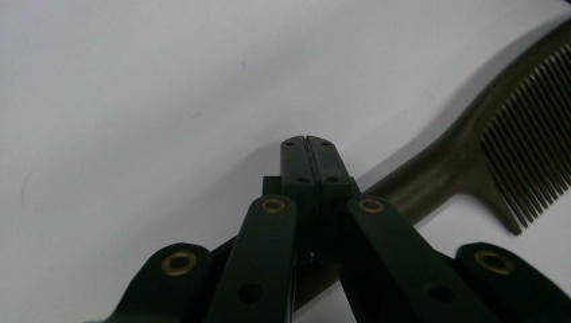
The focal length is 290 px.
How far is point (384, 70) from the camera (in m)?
0.121
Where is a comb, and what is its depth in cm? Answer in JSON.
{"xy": [498, 158], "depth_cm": 9.6}
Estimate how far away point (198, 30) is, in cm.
12.8
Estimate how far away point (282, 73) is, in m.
0.122
